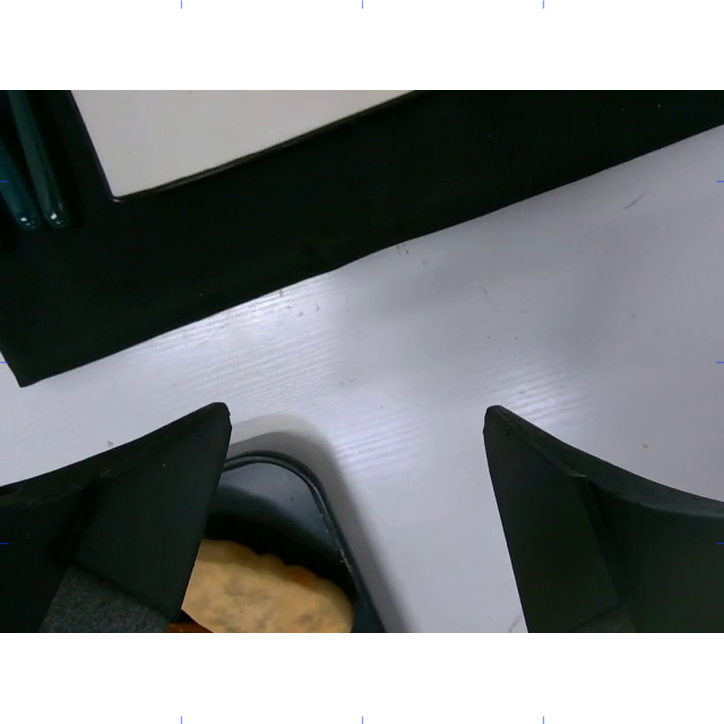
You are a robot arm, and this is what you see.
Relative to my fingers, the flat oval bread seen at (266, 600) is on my left.
